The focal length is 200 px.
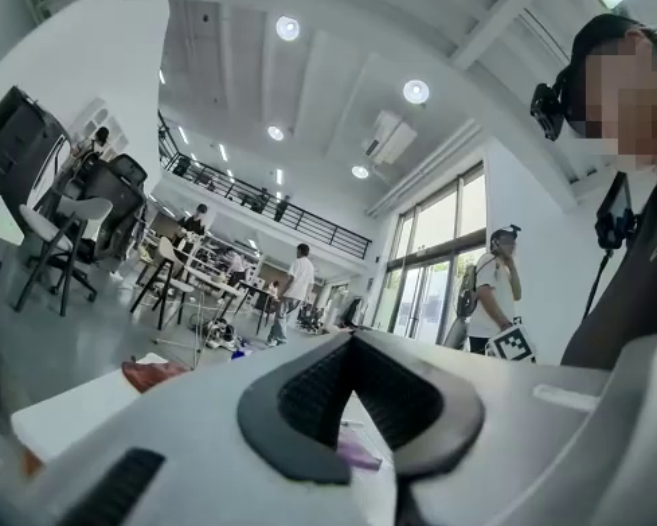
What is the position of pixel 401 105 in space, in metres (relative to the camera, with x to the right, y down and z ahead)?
(1.665, -3.640, 3.669)

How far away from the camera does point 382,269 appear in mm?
5716

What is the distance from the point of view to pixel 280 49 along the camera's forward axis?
3.372m

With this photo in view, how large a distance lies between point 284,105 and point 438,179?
5.090 metres

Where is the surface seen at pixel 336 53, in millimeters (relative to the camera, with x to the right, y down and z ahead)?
(81, -4623, 3080)

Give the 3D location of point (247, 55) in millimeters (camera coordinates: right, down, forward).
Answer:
(-2357, -5439, 3610)

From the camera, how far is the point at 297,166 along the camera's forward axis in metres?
6.356

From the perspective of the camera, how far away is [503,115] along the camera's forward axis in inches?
35.80

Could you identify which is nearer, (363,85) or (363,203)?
(363,85)

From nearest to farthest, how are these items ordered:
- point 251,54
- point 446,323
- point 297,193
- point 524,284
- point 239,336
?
point 524,284
point 239,336
point 446,323
point 251,54
point 297,193

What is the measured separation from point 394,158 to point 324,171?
103.27 inches

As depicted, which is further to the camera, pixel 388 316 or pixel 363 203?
pixel 363 203

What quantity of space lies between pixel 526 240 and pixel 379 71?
4344 millimetres

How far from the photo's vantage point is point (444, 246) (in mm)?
3616

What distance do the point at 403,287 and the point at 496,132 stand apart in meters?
4.020

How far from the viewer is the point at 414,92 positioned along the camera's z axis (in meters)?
2.796

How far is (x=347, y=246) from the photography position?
6.731 m

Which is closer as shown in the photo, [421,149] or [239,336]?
[239,336]

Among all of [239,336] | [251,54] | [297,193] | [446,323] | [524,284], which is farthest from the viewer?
[297,193]

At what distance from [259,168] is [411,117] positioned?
16.174 ft

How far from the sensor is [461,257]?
10.719ft

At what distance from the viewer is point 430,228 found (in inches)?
175.85

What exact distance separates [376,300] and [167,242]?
4900 millimetres
